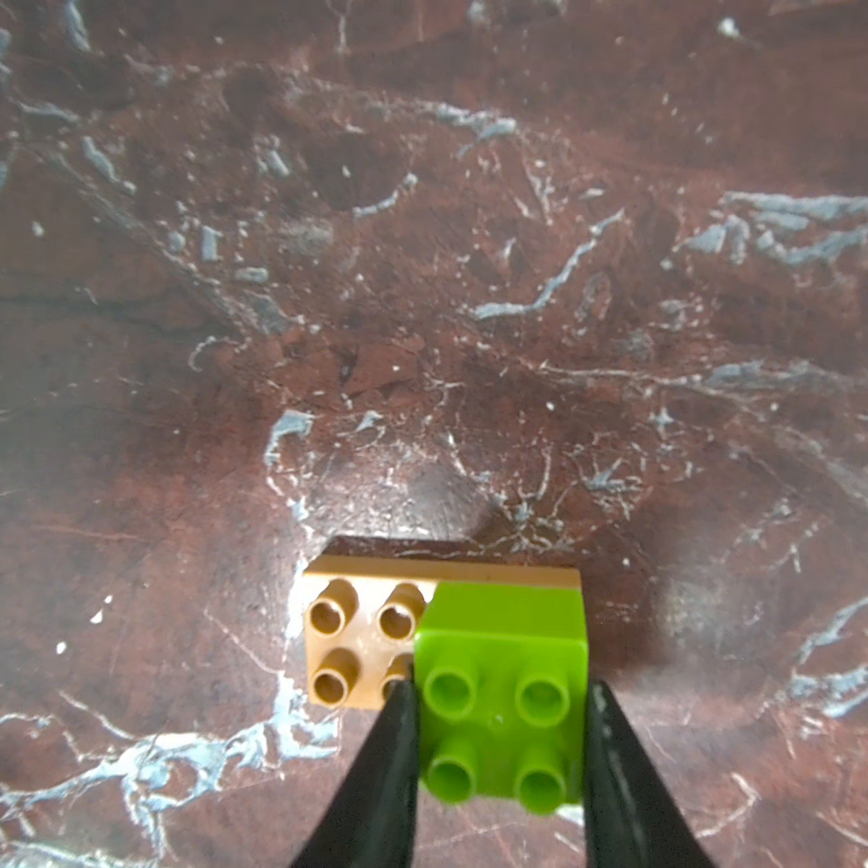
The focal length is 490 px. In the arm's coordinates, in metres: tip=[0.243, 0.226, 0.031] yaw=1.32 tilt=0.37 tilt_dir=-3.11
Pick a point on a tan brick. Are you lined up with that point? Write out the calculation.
Tan brick: at (356, 638)
Going straight down, the gripper lands at: (500, 704)
Gap right in the image ≈ -0.033 m
Gap up in the image ≈ 0.005 m
Image right, in the arm's axes = (cos(yaw), sin(yaw)) = (cos(1.32), sin(1.32)) = (0.248, 0.969)
Image up, in the arm's axes = (-sin(yaw), cos(yaw)) = (-0.969, 0.248)
Move = gap right × image right + gap up × image up = -0.033 × (0.248, 0.969) + 0.005 × (-0.969, 0.248) = (-0.013, -0.031) m
Target = tip + move = (0.243, 0.226) + (-0.013, -0.031) = (0.230, 0.195) m
Distance to move = √((-0.013)² + (-0.031)²) = 0.034 m
Lined up (within 0.02 m)? 0.034 ≥ 0.02, so no
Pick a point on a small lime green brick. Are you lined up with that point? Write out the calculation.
Small lime green brick: at (502, 638)
Going straight down, the gripper lands at: (500, 704)
Gap right in the image ≈ 0.001 m
Gap up in the image ≈ 0.016 m
Image right, in the arm's axes = (cos(yaw), sin(yaw)) = (cos(1.32), sin(1.32)) = (0.248, 0.969)
Image up, in the arm's axes = (-sin(yaw), cos(yaw)) = (-0.969, 0.248)
Move = gap right × image right + gap up × image up = 0.001 × (0.248, 0.969) + 0.016 × (-0.969, 0.248) = (-0.015, 0.005) m
Target = tip + move = (0.243, 0.226) + (-0.015, 0.005) = (0.228, 0.231) m
Distance to move = √((-0.015)² + 0.005²) = 0.016 m
Lined up (within 0.02 m)? 0.016 < 0.02, so yes
